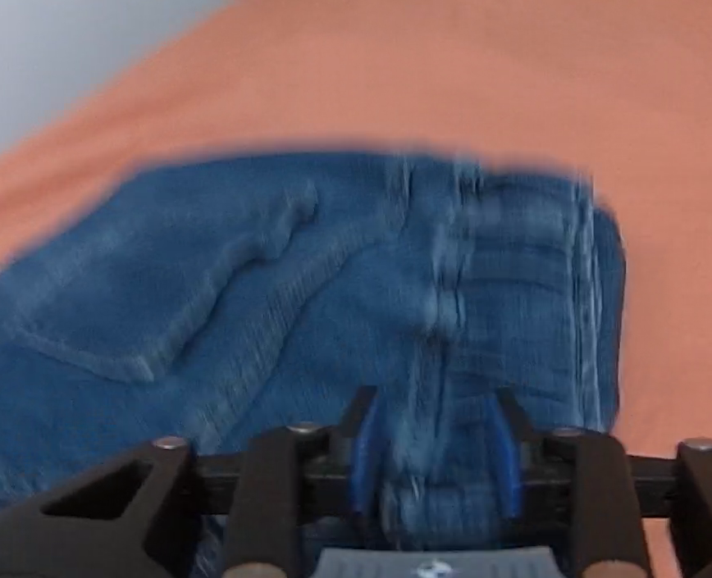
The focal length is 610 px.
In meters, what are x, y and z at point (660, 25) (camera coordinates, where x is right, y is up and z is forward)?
(0.320, 0.284, 0.553)

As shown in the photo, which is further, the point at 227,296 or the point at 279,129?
the point at 279,129

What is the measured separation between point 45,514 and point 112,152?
560 millimetres

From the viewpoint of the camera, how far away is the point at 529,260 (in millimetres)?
253

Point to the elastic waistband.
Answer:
(446, 325)

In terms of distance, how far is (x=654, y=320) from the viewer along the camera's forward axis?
27.5 cm

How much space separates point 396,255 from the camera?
26.4cm

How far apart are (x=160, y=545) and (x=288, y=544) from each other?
18 mm

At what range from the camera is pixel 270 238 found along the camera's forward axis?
28.5 cm

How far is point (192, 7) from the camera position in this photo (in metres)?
1.357

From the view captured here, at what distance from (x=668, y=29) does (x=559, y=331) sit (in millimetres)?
499

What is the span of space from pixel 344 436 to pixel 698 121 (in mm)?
426

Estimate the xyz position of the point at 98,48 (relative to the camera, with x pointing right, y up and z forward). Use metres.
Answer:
(-0.569, 0.496, 1.154)

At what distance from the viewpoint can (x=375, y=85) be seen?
548 millimetres

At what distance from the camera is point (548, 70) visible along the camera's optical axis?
0.513 metres

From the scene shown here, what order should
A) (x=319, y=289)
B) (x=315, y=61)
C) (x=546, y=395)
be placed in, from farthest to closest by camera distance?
(x=315, y=61), (x=319, y=289), (x=546, y=395)

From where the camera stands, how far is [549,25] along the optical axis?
599mm

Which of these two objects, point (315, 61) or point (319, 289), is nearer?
point (319, 289)
